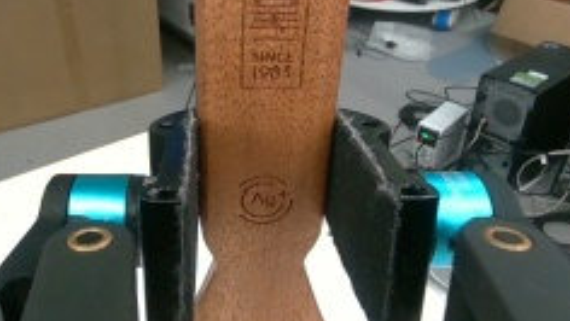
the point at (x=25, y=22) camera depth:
175 cm.
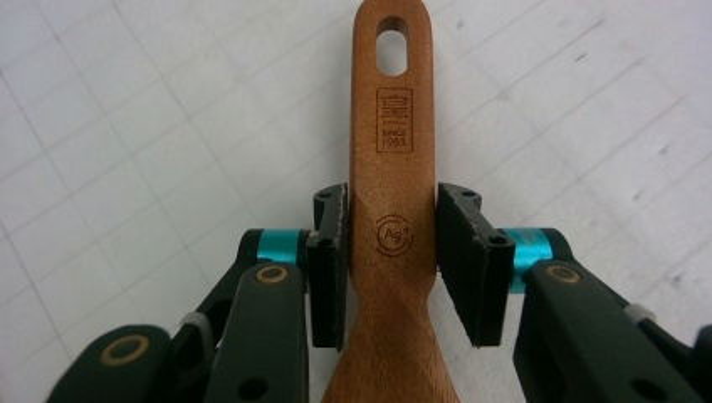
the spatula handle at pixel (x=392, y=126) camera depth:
9 cm.
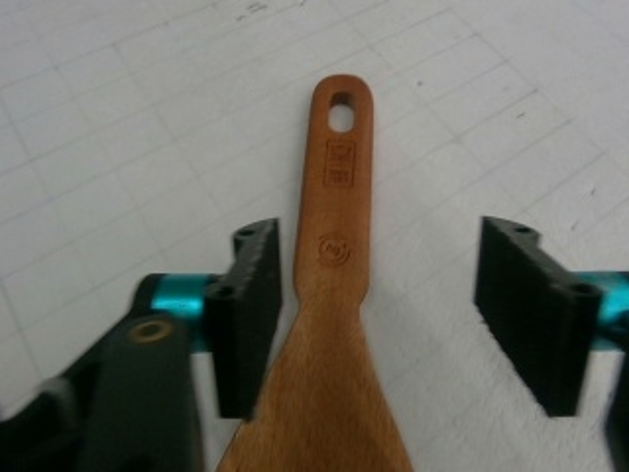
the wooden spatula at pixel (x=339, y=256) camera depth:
14 cm.
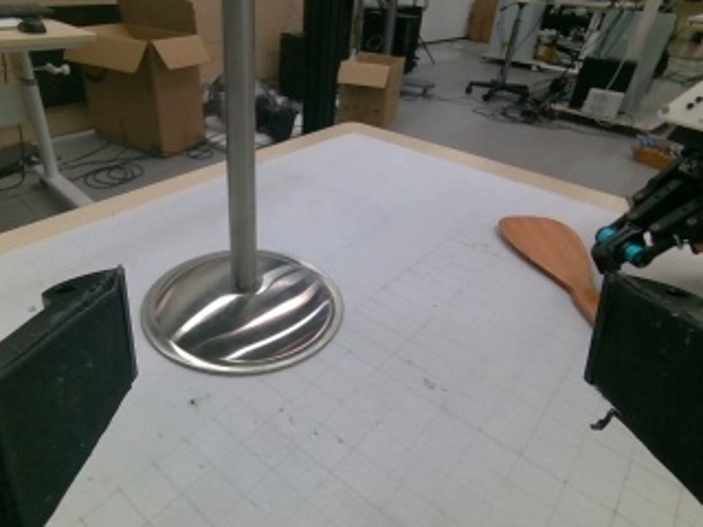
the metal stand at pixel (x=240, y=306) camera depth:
34 cm.
